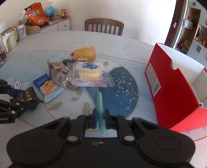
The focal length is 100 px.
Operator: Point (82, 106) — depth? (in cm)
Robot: 18.9 centimetres
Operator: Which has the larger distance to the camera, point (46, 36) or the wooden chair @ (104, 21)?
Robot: the wooden chair @ (104, 21)
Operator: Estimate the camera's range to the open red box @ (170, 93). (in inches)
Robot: 5.8 inches
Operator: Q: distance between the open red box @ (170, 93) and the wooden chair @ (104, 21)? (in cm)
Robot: 107.8 centimetres
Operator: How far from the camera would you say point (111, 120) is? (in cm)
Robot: 9.7 centimetres
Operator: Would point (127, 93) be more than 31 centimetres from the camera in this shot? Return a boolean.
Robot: false
